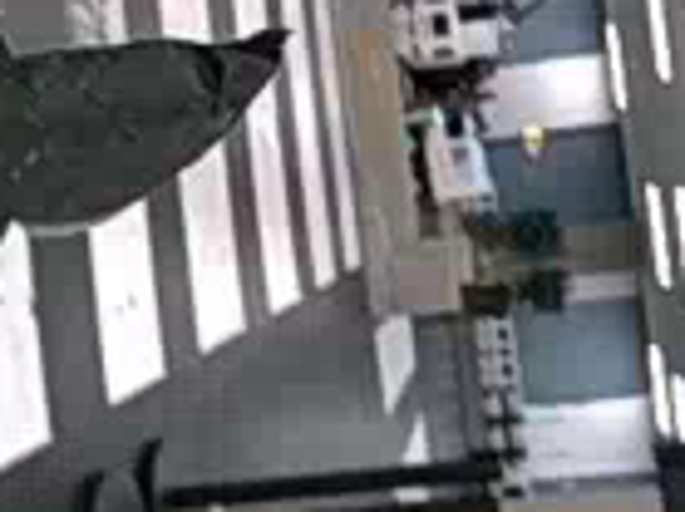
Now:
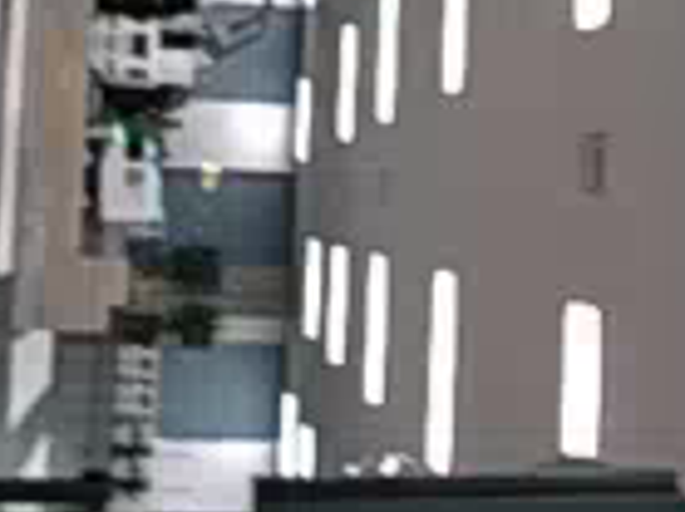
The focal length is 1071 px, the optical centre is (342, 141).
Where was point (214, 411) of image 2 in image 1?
[577, 372]
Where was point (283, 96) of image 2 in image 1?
[591, 45]
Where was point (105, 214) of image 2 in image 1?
[438, 195]
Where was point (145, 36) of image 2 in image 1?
[443, 15]
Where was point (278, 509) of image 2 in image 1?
out of view
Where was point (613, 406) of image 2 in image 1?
out of view
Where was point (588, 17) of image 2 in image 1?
out of view
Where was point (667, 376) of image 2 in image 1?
out of view
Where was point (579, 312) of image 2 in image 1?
out of view
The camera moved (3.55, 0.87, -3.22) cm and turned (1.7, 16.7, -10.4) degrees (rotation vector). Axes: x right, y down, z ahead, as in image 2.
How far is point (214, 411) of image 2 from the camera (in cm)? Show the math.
Match in image 1: (577, 372)
Lens distortion: small
Corrected for the turn = (577, 372) rotated by (-1.7, -16.7, 10.4) degrees = (215, 412)
Parallax in x = 215 - 214 = 1 px, too small to triangulate
Estimated depth ≈ 1012.2 cm
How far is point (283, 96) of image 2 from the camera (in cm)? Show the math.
Match in image 1: (591, 45)
Lens distortion: small
Corrected for the turn = (591, 45) rotated by (-1.7, -16.7, 10.4) degrees = (286, 96)
Parallax in x = 286 - 283 = 3 px, too small to triangulate
Estimated depth ≈ 1020.7 cm
